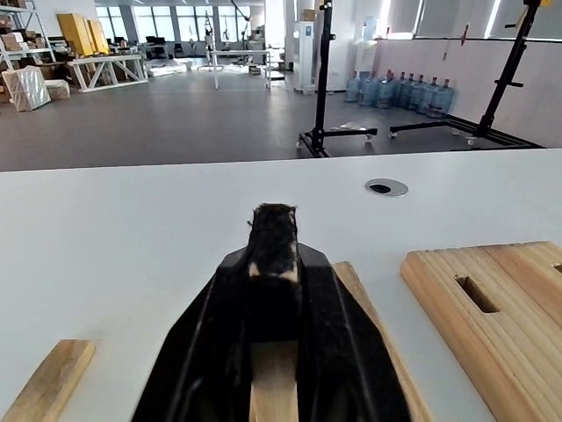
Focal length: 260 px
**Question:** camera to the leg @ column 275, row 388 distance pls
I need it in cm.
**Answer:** 7.5 cm

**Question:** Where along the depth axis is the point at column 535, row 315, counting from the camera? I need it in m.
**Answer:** 0.163 m

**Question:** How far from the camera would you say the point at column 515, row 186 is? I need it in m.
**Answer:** 0.351 m

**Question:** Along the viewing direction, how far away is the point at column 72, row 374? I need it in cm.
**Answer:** 16.0 cm

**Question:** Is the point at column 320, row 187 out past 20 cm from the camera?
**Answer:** Yep

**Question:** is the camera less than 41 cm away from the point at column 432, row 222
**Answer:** Yep

